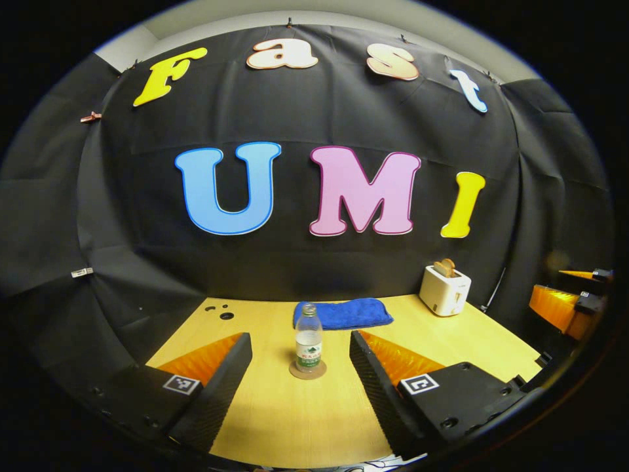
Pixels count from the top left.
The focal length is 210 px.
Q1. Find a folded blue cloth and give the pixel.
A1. (343, 313)

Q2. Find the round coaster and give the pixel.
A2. (306, 370)

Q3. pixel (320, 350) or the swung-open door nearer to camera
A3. no swung-open door visible

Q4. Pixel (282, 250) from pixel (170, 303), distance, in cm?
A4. approximately 60.2 centimeters

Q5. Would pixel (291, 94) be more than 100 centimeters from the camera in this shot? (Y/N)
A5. N

